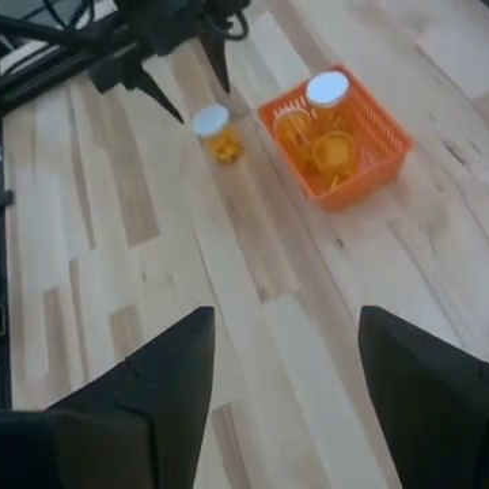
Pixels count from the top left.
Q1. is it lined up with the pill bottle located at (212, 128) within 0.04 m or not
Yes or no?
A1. no

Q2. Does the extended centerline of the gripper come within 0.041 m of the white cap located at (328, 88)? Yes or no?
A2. no

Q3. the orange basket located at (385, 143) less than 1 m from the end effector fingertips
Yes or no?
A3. yes

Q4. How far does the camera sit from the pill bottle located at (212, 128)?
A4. 0.509 m, roughly.

